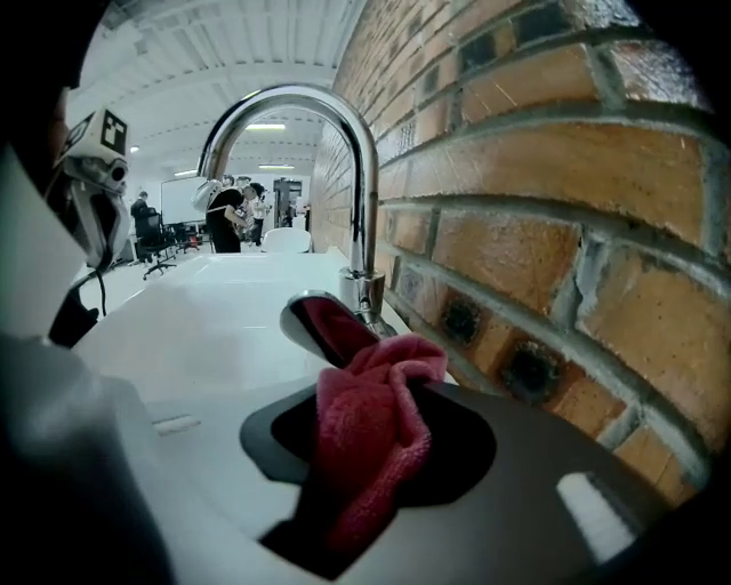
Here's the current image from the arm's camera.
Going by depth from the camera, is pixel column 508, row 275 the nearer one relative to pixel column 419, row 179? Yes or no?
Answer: yes
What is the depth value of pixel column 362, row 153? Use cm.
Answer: 11.0 cm
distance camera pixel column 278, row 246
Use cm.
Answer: 190.5 cm
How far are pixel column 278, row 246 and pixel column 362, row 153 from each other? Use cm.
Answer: 213.2 cm
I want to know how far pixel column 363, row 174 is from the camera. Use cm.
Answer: 11.7 cm
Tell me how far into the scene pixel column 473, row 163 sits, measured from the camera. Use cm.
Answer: 10.2 cm
